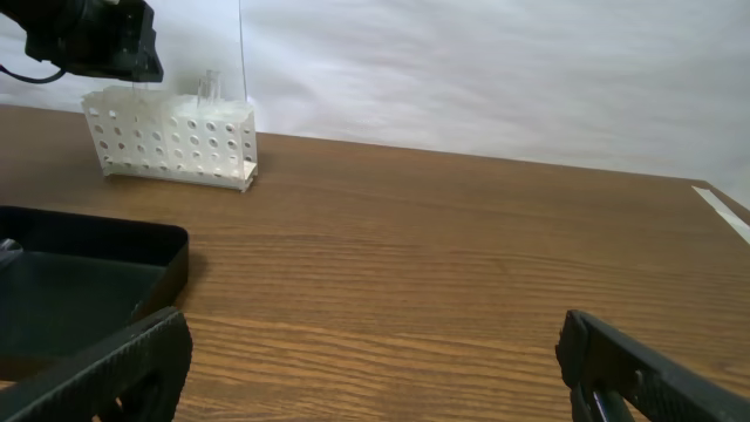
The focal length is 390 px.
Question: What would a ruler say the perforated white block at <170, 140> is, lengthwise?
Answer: 7.5 inches

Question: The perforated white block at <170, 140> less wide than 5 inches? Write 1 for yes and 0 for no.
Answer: 1

